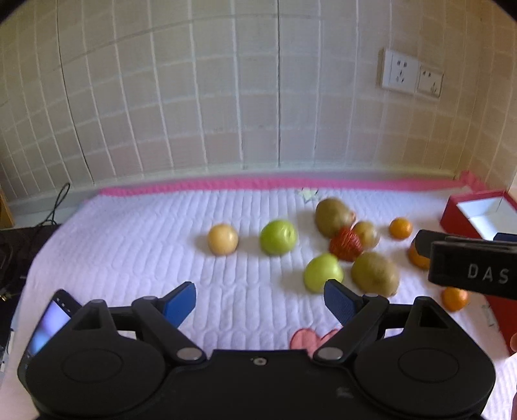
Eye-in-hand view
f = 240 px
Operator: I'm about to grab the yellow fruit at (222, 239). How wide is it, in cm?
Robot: Approximately 4.4 centimetres.
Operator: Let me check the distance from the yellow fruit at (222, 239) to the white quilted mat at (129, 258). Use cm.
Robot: It comes to 13.9 centimetres.
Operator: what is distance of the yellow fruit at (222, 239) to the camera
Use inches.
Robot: Roughly 12.6 inches.
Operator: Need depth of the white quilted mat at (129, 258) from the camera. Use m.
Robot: It's about 0.302 metres away.
